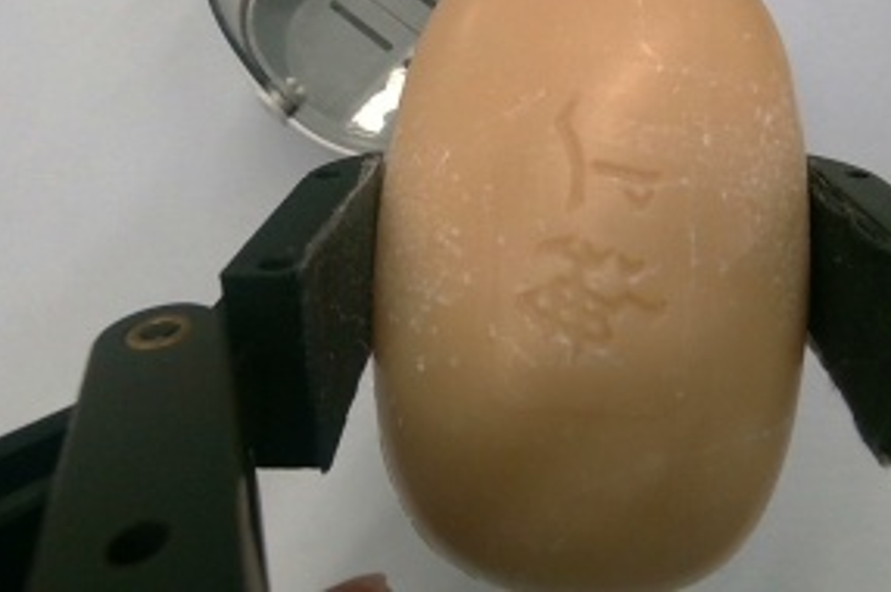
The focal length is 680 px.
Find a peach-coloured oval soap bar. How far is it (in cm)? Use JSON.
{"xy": [593, 229], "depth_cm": 7.9}
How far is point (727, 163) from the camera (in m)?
0.084
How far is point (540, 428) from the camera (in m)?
0.078
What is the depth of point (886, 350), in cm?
8.0
